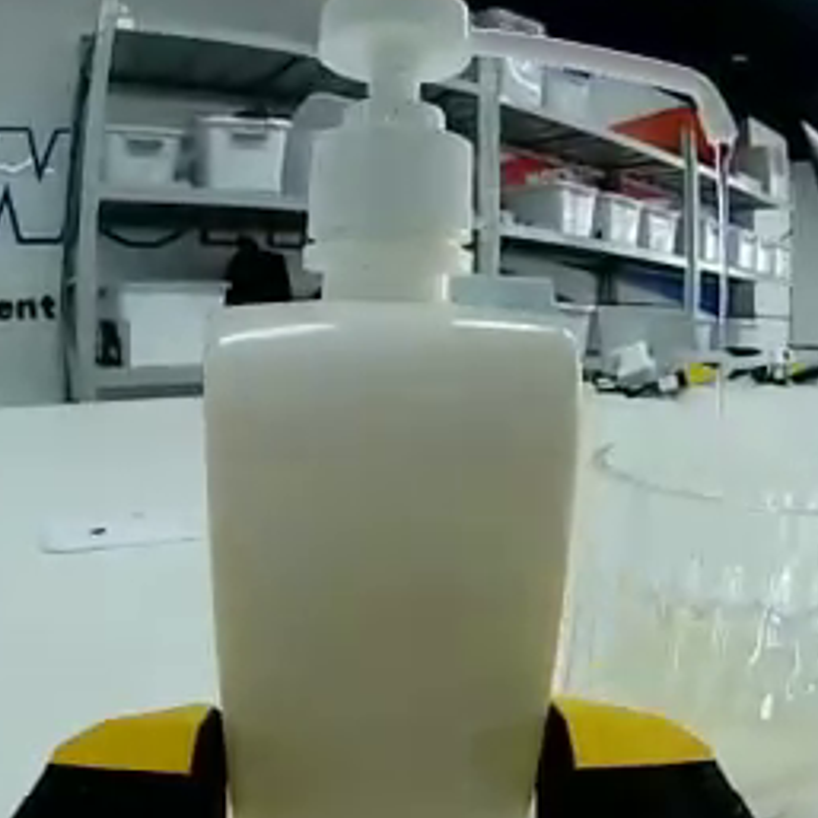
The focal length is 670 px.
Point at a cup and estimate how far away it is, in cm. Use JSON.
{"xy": [736, 564], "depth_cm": 11.5}
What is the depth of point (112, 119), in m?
2.223
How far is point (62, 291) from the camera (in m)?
2.290
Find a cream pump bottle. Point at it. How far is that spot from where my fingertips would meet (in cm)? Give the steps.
Where the fingertips would meet: at (361, 677), depth ≈ 12.4 cm
Cream pump bottle: at (393, 431), depth ≈ 9.1 cm
Forward = object depth − fingertip depth = 9.1 − 12.4 = -3.3 cm
Right of the fingertips ≈ 0.5 cm
Down from the fingertips ≈ -4.9 cm
Straight-line distance = √(forward² + right² + down²) = √((-3.3)² + 0.5² + (-4.9)²) = 5.9 cm
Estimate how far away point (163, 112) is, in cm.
231.8
